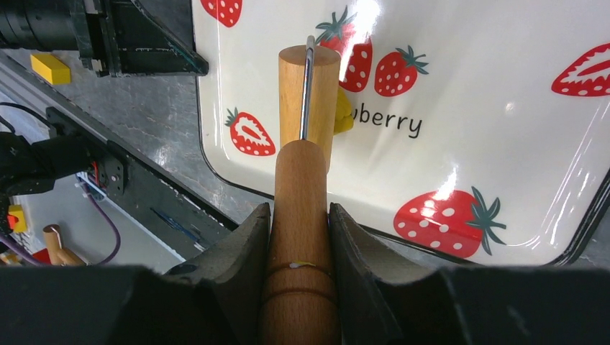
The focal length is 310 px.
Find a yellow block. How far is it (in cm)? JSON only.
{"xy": [49, 67], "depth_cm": 44.8}
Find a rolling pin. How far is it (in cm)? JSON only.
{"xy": [299, 310], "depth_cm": 9.7}
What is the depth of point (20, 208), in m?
0.77
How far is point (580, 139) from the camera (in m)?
0.20
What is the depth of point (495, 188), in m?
0.24
